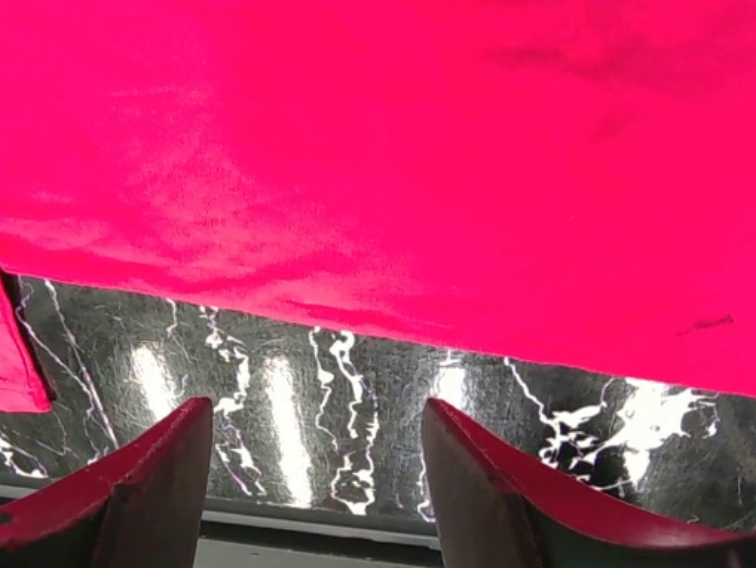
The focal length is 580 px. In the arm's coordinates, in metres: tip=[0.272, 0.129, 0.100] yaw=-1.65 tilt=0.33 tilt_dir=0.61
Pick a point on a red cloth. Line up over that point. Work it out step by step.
Red cloth: at (502, 162)
Spot straight below the gripper: (367, 248)
Gap right in the image ≈ 0.043 m
Gap up in the image ≈ 0.036 m
Image right, in the arm's axes = (cos(yaw), sin(yaw)) = (cos(-1.65), sin(-1.65)) = (-0.079, -0.997)
Image up, in the arm's axes = (-sin(yaw), cos(yaw)) = (0.997, -0.079)
Move = gap right * image right + gap up * image up = 0.043 * (-0.079, -0.997) + 0.036 * (0.997, -0.079) = (0.032, -0.046) m
New position = tip + move = (0.272, 0.129) + (0.032, -0.046) = (0.304, 0.083) m
Distance to move = sqrt(0.032^2 + (-0.046)^2) = 0.056 m
Already lined up (within 0.02 m)? 0.056 >= 0.02, so no
